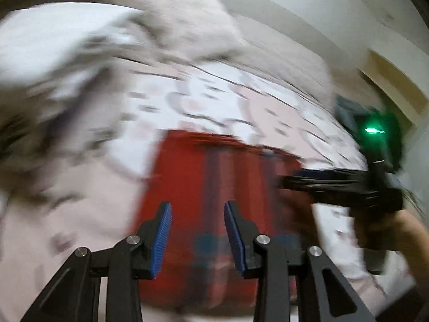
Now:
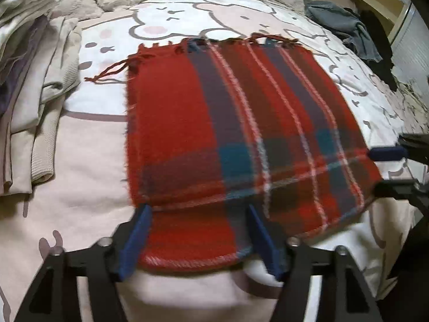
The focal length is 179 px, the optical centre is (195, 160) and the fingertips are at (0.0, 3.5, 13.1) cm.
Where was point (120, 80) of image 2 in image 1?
[152, 147]
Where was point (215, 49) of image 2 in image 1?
[225, 152]
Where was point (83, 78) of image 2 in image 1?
[123, 129]
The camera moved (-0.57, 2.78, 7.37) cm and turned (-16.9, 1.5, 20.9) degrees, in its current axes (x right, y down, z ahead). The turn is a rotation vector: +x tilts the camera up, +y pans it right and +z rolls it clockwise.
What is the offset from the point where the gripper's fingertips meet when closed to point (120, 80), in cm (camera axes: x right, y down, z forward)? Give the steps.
Match in image 1: (152, 147)
Lens distortion: too large to triangulate
Depth by eye ≈ 19.1 cm
Right of the camera ≈ -9.3 cm
Down from the camera ≈ -9.9 cm
Offset = (right, down, depth) − fingertips = (-9.3, -9.9, 19.1) − (0.0, 3.5, 13.1) = (-9.3, -13.4, 6.0) cm
Between the fingers? no
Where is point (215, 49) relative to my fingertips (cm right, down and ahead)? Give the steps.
Match in image 1: (225, 152)
Lens distortion: too large to triangulate
Depth by eye ≈ 16.3 cm
Right of the camera ≈ 2.1 cm
Down from the camera ≈ -11.8 cm
Offset = (right, down, depth) − fingertips = (2.1, -11.8, 16.3) − (0.0, 3.5, 13.1) = (2.1, -15.3, 3.2) cm
Between the fingers? no
